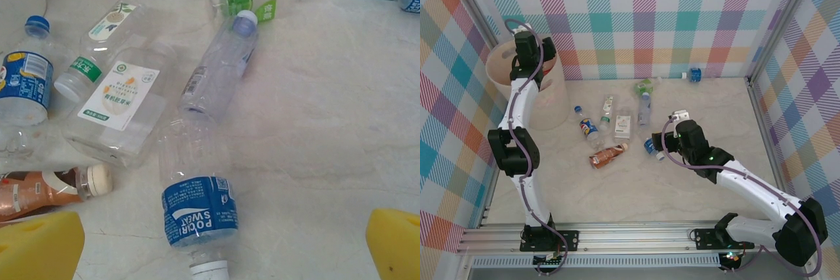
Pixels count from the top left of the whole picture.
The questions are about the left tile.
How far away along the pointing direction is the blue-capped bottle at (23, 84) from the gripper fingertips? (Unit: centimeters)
24.9 cm
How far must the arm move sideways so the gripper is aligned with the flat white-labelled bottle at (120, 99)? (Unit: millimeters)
113 mm to the left
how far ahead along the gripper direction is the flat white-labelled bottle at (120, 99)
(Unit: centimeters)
22.6 cm
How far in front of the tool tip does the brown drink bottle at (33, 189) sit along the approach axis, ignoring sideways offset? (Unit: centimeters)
14.5 cm
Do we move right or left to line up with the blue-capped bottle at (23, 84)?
left
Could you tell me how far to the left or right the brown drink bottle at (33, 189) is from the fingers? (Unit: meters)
0.181 m to the left
